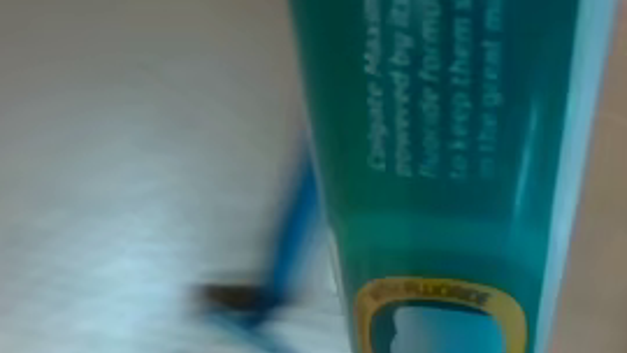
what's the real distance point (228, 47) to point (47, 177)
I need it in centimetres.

Roughly 7 cm.

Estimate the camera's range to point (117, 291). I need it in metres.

Roughly 0.28 m.

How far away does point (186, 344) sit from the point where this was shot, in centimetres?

Roughly 29 cm.

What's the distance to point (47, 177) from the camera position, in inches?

Roughly 10 in.

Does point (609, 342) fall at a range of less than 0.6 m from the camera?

Yep.

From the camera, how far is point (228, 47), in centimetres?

Roughly 26 cm.

